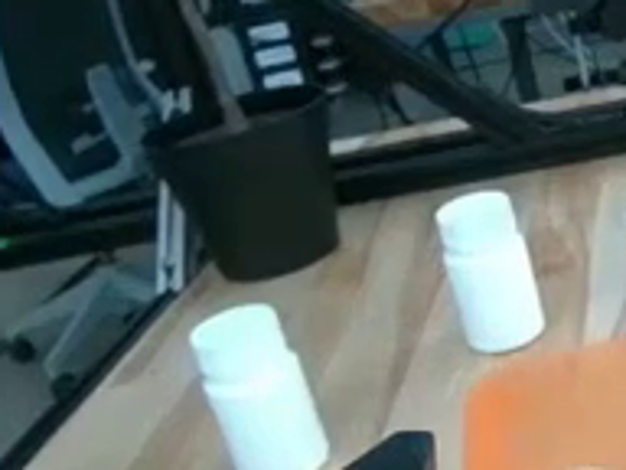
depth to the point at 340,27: 75.9cm
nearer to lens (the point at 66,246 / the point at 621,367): the point at 621,367
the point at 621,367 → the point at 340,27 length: 46.8cm
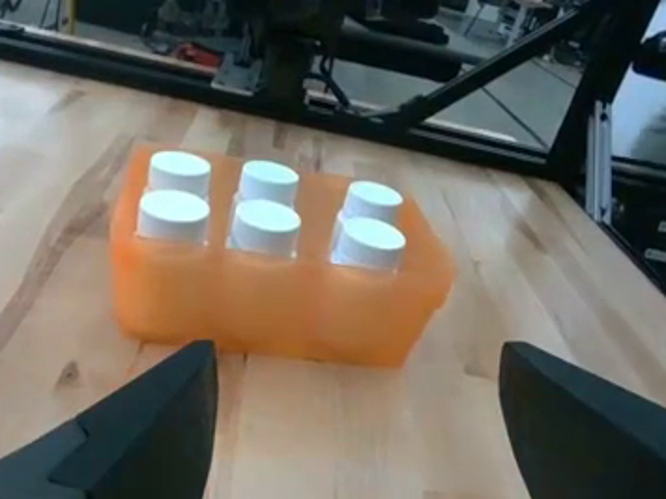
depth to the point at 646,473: 6.8cm
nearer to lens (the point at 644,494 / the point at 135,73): the point at 644,494
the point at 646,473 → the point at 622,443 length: 0.4cm
